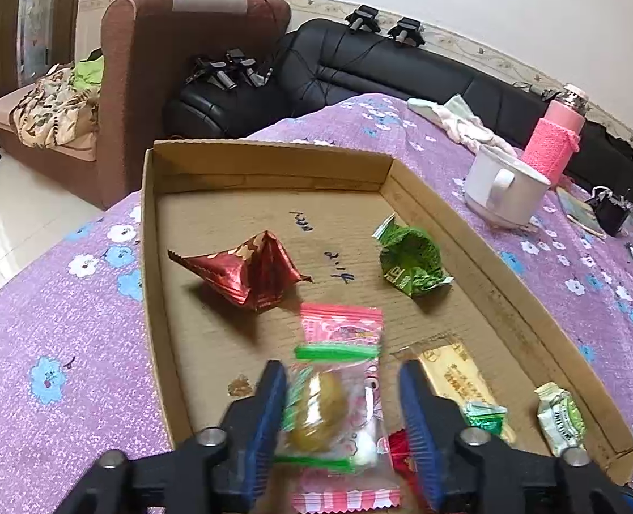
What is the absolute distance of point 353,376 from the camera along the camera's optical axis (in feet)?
0.444

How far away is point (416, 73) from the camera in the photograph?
1.284m

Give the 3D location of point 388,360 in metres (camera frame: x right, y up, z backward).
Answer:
(0.037, -0.053, -0.171)

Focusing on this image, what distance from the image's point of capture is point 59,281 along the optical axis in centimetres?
15.8

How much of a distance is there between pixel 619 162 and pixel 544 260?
1455mm

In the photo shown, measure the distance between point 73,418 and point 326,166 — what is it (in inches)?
9.62

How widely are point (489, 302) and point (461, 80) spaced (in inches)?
54.31

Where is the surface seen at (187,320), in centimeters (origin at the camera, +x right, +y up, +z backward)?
(-6.4, -3.0, -16.2)

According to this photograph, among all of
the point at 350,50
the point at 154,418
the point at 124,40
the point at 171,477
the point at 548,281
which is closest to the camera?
the point at 171,477

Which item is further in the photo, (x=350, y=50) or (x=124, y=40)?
(x=350, y=50)

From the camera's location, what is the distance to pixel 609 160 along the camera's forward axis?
1.109 metres

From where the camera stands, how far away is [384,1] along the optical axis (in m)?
1.346

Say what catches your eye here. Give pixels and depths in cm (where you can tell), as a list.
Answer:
- shallow cardboard tray [151, 293]
- clear olive sweet [323, 407]
- yellow biscuit bar [454, 376]: 15.7 cm
- green packet [411, 262]: 20.9 cm
- pink-striped sweet [343, 328]: 15.9 cm
- pale green candy [561, 416]: 14.1 cm

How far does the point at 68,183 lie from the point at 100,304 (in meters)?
1.650

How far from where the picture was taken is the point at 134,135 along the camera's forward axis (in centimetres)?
109.7

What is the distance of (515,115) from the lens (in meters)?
1.212

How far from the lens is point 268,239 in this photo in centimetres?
17.4

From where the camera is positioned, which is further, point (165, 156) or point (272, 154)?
point (272, 154)
